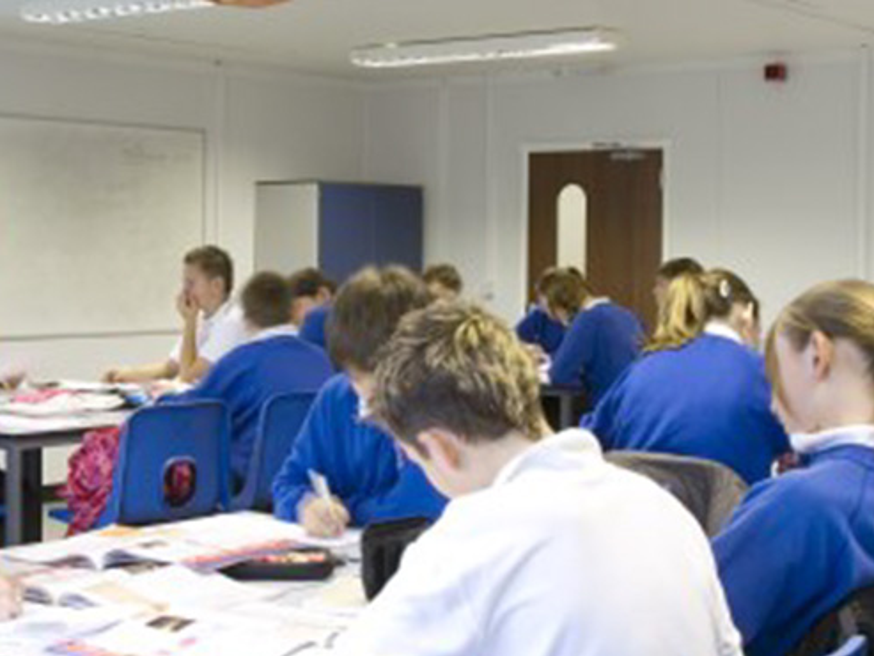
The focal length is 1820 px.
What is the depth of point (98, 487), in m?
4.926
